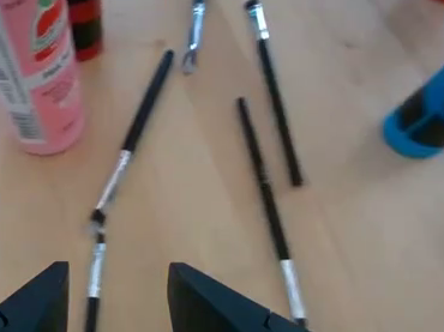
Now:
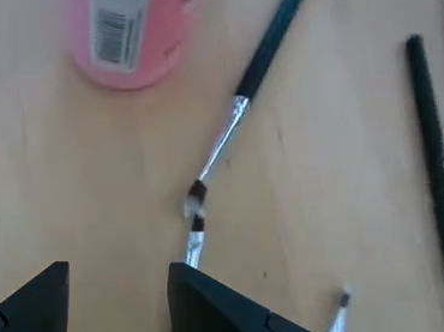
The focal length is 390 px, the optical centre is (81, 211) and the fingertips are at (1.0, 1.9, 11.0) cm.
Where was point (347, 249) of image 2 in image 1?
[207, 246]
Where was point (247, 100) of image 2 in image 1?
[129, 152]
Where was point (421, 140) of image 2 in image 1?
[253, 166]
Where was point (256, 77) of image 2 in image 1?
[134, 136]
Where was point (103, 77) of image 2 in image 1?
[29, 148]
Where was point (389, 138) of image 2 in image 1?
[230, 167]
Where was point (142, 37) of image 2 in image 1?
[41, 123]
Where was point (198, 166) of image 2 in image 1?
[96, 199]
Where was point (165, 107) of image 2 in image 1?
[74, 163]
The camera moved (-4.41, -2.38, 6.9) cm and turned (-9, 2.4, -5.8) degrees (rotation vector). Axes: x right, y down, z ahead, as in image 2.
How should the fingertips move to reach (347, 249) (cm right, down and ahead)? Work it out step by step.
In image 1: (207, 246)
Lens distortion: small
Without the rotation = (207, 246) rotated by (9, -2.4, 5.8) degrees = (188, 196)
Parallax in x = 188 − 347 = -159 px
Pixels from centre = 188 − 81 = 107 px
Depth = (focal length × move right − pixels from centre × move ahead) / parallax = (390 × (-4.41) − 107 × 6.9) / (-159) = (-1719.9 − 738.3) / (-159) = -2458.2 / (-159) = 15.5 cm
Right of the camera ≈ 10.7 cm
Down from the camera ≈ 1.6 cm
From the fingertips = (right, down, depth) − fingertips = (10.7, 1.6, 15.5) − (1.0, 1.9, 11.0) = (9.7, -0.3, 4.5) cm
Between the fingers? no
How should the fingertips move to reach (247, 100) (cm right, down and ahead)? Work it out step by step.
In image 1: (129, 152)
Lens distortion: small
Without the rotation = (129, 152) rotated by (9, -2.4, 5.8) degrees = (123, 92)
Parallax in x = 123 − 247 = -124 px
Pixels from centre = 123 − 81 = 42 px
Depth = (focal length × move right − pixels from centre × move ahead) / parallax = (390 × (-4.41) − 42 × 6.9) / (-124) = (-1719.9 − 289.8) / (-124) = -2009.7 / (-124) = 16.2 cm
Right of the camera = (x − centre x) × depth / focal length = (247 − 81) × 16.2 / 390 = 6.9 cm
Down from the camera = (y − centre y) × depth / focal length = (100 − 211) × 16.2 / 390 = -4.6 cm
From the fingertips = (right, down, depth) − fingertips = (6.9, -4.6, 16.2) − (1.0, 1.9, 11.0) = (5.9, -6.5, 5.2) cm
Between the fingers? no
